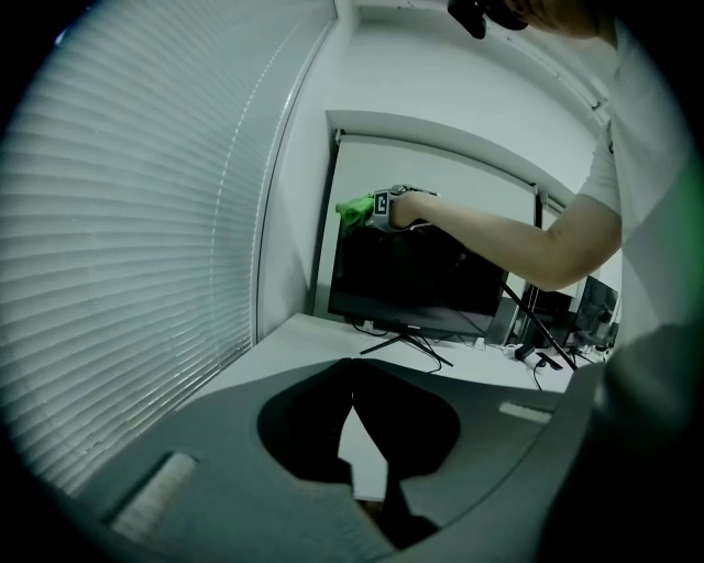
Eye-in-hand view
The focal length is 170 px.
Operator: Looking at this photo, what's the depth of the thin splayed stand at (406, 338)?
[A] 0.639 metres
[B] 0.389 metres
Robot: A
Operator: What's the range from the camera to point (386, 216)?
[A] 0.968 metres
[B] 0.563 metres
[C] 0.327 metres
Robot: C
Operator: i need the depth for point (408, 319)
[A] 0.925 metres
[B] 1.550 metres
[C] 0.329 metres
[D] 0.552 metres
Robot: D
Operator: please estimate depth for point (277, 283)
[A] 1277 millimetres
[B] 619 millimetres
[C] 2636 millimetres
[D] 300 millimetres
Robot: B
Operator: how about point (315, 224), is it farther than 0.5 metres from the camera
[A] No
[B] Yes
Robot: B
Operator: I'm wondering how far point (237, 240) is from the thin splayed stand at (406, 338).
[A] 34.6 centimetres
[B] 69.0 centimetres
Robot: B
